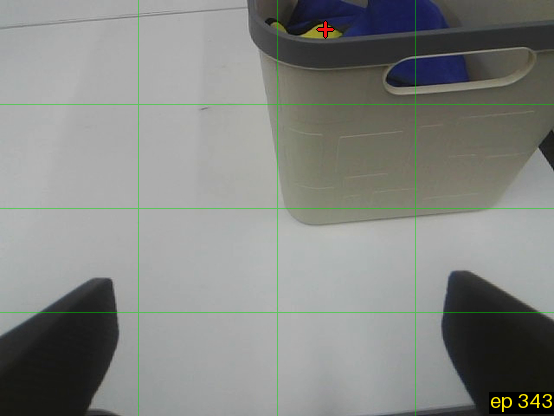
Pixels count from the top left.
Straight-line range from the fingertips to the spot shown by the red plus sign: 447mm.
